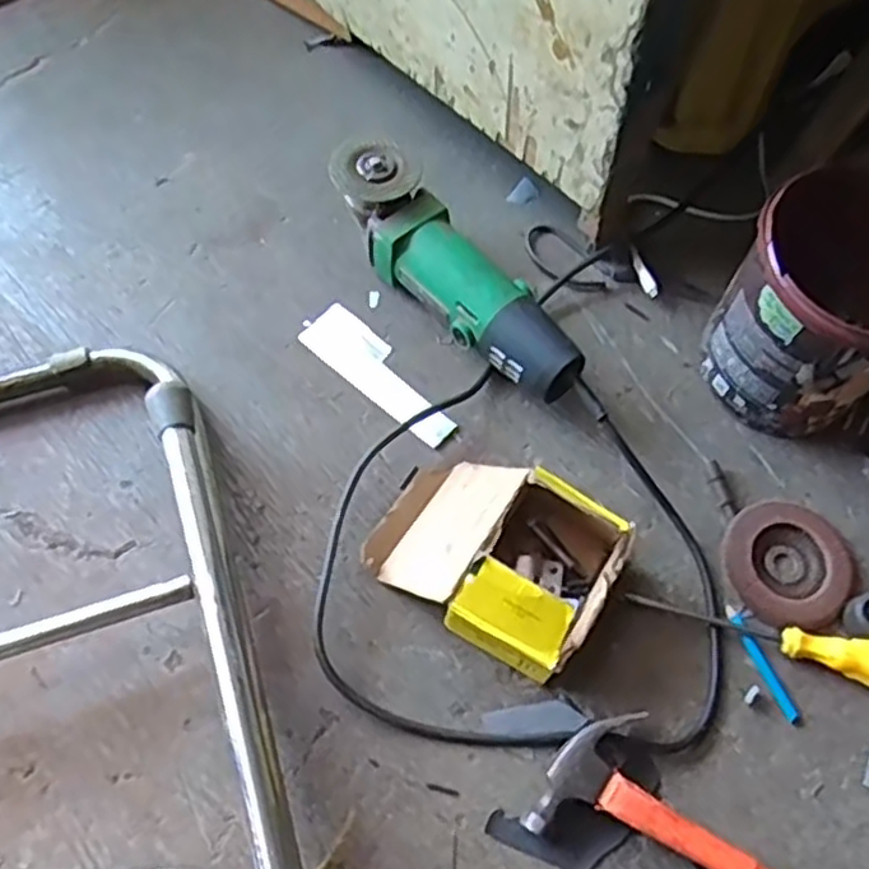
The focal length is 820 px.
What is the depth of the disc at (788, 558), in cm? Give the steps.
Edge pixels: (722, 565), (856, 565)
True span ≈ 9.9 cm
Span in pixels = 856 - 722 = 134 px
Distance = focal length * true span / span in pixels = 820 * 9.9 / 134 = 60.6 cm
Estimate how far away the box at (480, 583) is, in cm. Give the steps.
Edge pixels: (398, 496), (596, 621)
True span ≈ 16.2 cm
Span in pixels = sqrt((596 - 398)^2 + (621 - 496)^2) = 234 px
Distance = focal length * true span / span in pixels = 820 * 16.2 / 234 = 56.8 cm
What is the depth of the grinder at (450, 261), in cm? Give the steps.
Edge pixels: (335, 153), (561, 397)
True span ≈ 26.9 cm
Span in pixels = sqrt((561 - 335)^2 + (397 - 153)^2) = 333 px
Distance = focal length * true span / span in pixels = 820 * 26.9 / 333 = 66.2 cm
